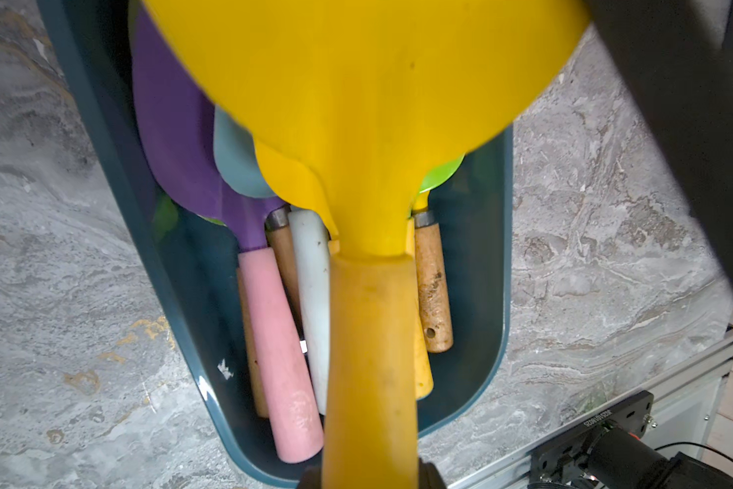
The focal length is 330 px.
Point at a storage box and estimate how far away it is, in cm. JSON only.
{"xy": [491, 293], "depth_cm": 19.4}
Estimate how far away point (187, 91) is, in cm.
12.7
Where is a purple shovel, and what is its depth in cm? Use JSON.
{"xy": [172, 139], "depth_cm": 13.2}
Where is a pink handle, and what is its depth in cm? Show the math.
Location: (282, 356)
Edges: (257, 360), (301, 350)
Apparent span = √((301 - 257)² + (360 - 350)²) = 45 px
Physical span ≈ 2.1 cm
Depth = focal length × physical span / apparent span = 330 × 2.1 / 45 = 15.4 cm
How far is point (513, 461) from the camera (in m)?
0.360
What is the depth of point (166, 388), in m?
0.194
